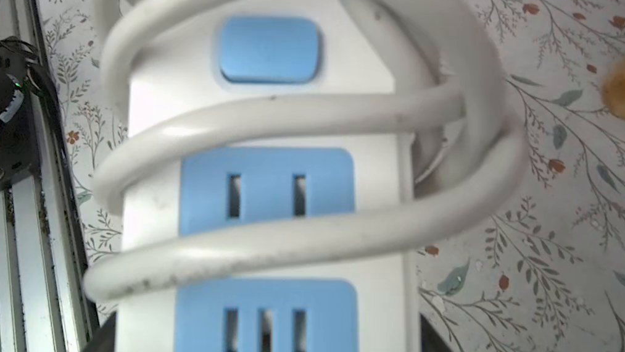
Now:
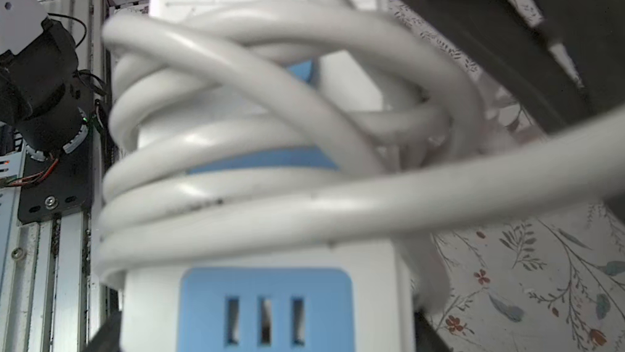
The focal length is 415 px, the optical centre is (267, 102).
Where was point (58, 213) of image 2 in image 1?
[7, 182]
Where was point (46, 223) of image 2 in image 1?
out of view
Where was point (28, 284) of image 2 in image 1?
out of view
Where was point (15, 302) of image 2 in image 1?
out of view
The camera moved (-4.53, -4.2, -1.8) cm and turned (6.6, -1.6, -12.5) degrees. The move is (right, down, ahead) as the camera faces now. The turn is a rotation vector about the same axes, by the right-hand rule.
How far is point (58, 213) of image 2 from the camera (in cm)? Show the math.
Same point in image 1: (7, 182)
Lens distortion: small, but non-square pixels can throw off triangulation
Estimated depth: about 42.1 cm
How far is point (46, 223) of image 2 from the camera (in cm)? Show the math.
Same point in image 1: out of view, so can't triangulate
Estimated depth: about 42.0 cm
